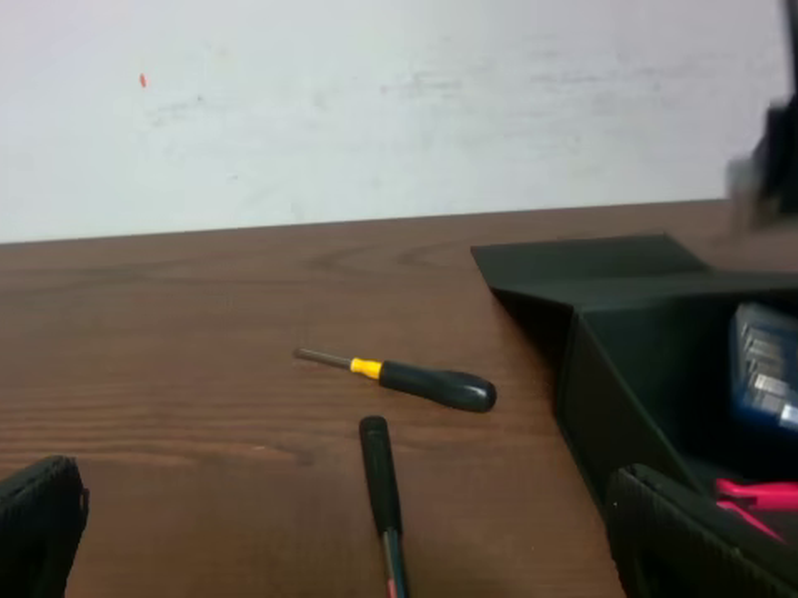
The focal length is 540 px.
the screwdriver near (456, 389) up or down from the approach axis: down
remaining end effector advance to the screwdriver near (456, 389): 0.214 meters
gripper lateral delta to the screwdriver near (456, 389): 0.069 meters to the right
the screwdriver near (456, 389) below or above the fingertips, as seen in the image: above
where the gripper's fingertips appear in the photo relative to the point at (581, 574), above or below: above
